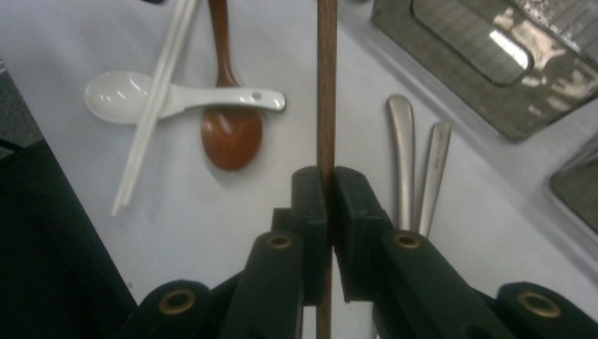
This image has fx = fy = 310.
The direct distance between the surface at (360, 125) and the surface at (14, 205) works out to 11.1 in.
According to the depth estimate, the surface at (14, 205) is 9.7 in from the camera.
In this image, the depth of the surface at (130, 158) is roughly 8.1 in.
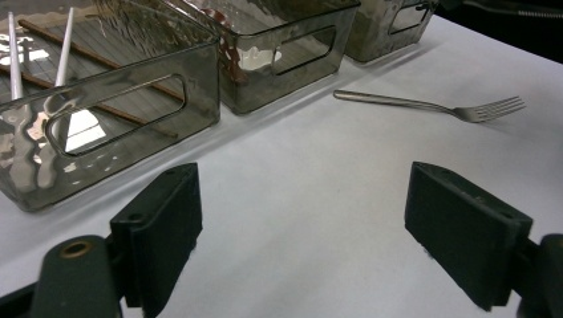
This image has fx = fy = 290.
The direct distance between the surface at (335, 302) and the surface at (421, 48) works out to 15.2 in.
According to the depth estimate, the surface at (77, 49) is 11.5 in from the camera.
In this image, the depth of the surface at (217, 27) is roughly 8.4 in.
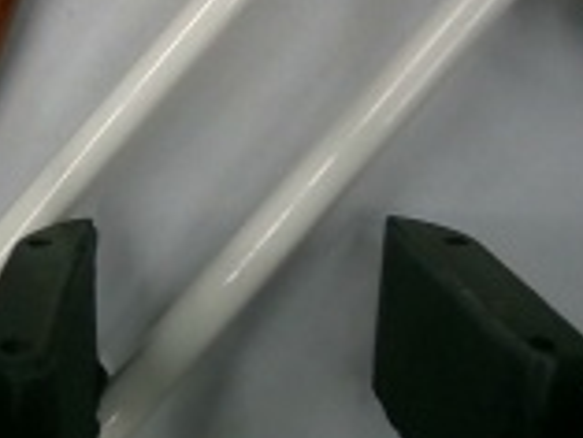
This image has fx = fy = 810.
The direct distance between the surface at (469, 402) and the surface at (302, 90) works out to 1.9 in.
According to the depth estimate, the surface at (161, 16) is 4.3 in from the camera.
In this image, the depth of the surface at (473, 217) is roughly 4.4 in.
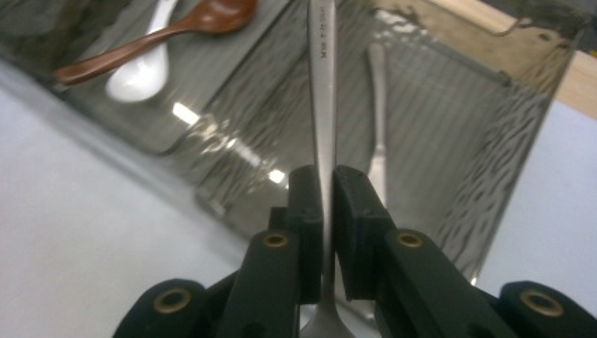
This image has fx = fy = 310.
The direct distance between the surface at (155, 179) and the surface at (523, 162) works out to 10.2 in.
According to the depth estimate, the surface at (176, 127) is 10.2 in from the camera.
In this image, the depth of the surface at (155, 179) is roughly 9.7 in.
